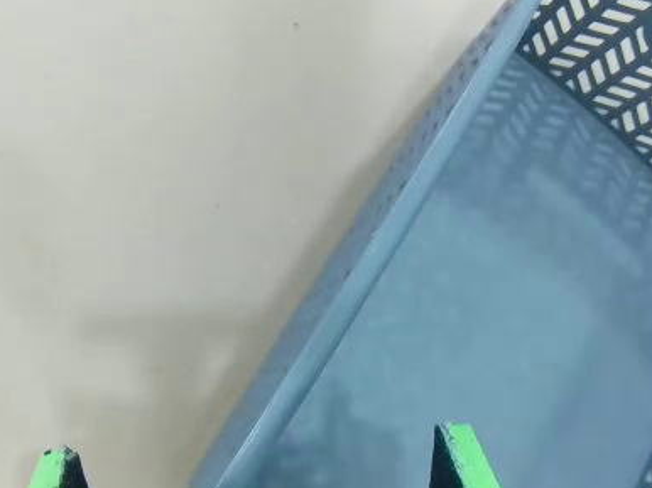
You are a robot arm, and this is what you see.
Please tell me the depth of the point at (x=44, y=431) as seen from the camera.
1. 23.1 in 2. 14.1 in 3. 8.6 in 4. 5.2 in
3
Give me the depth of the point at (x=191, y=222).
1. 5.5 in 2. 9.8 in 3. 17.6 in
2
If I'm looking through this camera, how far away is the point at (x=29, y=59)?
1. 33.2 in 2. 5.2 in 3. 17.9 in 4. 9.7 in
4
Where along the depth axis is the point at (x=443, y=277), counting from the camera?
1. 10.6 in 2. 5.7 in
1
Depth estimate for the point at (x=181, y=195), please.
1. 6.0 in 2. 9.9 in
2
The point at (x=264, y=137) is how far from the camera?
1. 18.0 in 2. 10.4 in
2
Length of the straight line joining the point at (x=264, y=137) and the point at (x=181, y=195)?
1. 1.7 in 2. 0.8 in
1
